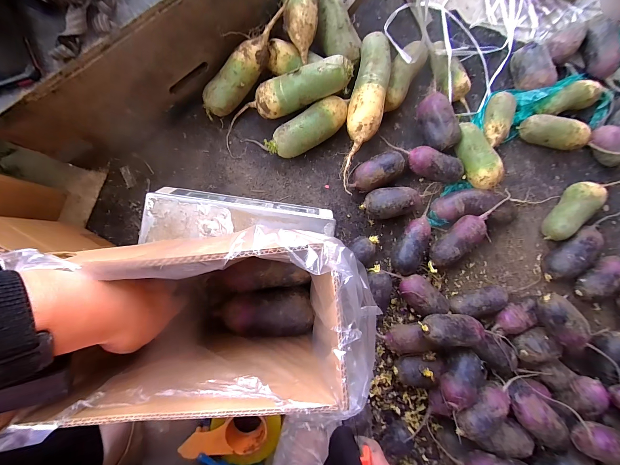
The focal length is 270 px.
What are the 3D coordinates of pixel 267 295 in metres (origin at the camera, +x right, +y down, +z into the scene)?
(-0.058, 0.085, 0.361)

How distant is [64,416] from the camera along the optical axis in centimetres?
20.5

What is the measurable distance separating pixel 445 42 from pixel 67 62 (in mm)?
656

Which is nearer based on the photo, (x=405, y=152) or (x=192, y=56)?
(x=192, y=56)

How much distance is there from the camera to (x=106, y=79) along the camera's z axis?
41.6 centimetres

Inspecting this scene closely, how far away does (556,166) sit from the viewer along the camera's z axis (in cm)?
59.9

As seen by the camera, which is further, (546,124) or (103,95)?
(546,124)

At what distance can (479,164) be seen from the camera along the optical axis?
0.55 meters

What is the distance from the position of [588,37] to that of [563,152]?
0.26 meters

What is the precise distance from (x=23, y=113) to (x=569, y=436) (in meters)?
1.00

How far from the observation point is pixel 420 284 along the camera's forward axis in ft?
1.79

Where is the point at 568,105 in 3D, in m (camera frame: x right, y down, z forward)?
(0.542, -0.266, 0.560)

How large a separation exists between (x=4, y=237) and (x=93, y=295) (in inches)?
10.87

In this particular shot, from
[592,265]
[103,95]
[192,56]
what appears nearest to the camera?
[103,95]

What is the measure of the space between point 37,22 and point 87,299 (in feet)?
1.42

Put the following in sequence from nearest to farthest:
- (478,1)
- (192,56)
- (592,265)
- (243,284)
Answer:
1. (243,284)
2. (192,56)
3. (592,265)
4. (478,1)

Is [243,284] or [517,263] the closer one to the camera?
[243,284]

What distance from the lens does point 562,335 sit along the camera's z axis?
49.1 centimetres

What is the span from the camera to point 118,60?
0.41m

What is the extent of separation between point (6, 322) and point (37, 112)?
0.39 m

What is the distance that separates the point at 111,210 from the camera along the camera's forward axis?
55.5 centimetres

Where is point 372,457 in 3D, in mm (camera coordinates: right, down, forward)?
(98, 351, 417)

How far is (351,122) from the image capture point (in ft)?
1.73
